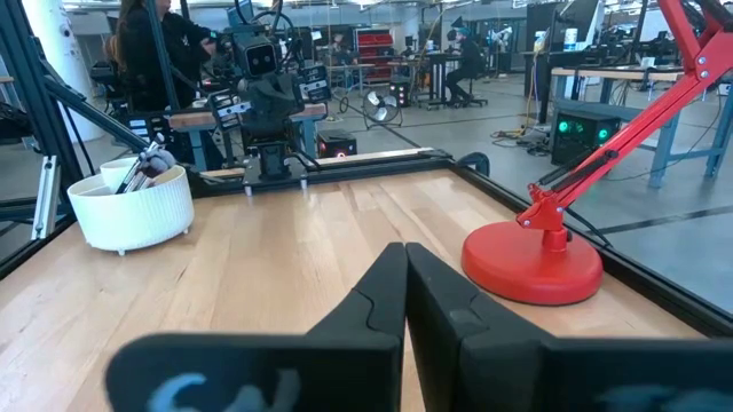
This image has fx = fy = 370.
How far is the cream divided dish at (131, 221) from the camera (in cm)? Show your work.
Actual span ≈ 12.6 cm
Edge pixels: (119, 160), (147, 246)
Span in pixels = √((147 - 119)² + (246 - 160)²) = 90 px
Distance from the camera = focal length × actual span / span in pixels = 370 × 12.6 / 90 = 51.8 cm
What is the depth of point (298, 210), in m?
0.639
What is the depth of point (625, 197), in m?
2.697
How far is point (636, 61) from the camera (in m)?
3.213
